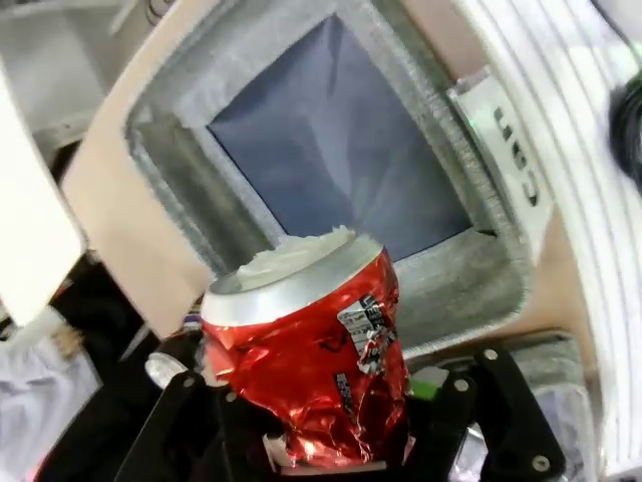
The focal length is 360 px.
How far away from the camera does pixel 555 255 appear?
0.266 m

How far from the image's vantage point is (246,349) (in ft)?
0.332

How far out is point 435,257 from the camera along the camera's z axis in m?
0.302

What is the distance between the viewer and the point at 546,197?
234 mm

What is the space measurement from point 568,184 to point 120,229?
1.941ft

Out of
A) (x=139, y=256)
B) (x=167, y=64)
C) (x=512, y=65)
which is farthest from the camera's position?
(x=139, y=256)

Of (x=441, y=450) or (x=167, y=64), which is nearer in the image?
(x=441, y=450)

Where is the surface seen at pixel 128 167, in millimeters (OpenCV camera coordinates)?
(-241, -99, 406)

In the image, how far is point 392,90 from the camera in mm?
253

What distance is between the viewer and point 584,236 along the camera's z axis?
372 millimetres

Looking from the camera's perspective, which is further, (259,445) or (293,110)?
(293,110)

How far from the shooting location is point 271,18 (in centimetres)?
24.5

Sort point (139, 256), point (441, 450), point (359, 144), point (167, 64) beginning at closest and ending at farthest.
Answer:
1. point (441, 450)
2. point (167, 64)
3. point (359, 144)
4. point (139, 256)

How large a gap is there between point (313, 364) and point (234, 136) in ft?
0.890

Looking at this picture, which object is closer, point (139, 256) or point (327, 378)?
point (327, 378)

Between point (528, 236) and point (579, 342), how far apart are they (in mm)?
182

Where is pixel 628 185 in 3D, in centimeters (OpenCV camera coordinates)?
(36.9, -7.3, 32.0)

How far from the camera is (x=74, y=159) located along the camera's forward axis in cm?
44.6

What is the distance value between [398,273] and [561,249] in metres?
0.148

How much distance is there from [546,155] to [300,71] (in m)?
0.289

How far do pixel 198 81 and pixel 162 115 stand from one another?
0.045m

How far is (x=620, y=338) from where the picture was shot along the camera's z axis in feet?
1.321

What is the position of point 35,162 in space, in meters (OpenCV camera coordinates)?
(-0.531, -0.157, 0.516)
